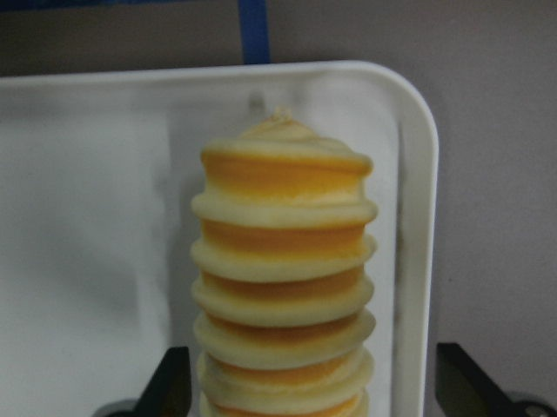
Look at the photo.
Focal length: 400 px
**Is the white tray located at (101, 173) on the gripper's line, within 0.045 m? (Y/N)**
N

